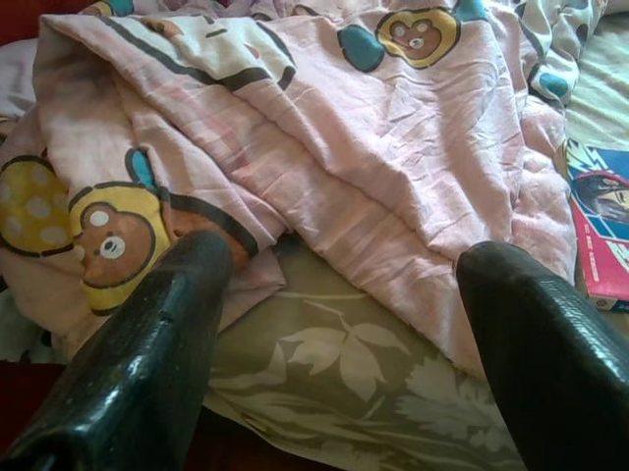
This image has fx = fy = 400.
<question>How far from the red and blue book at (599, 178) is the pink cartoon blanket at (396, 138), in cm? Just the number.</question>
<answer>17.1</answer>
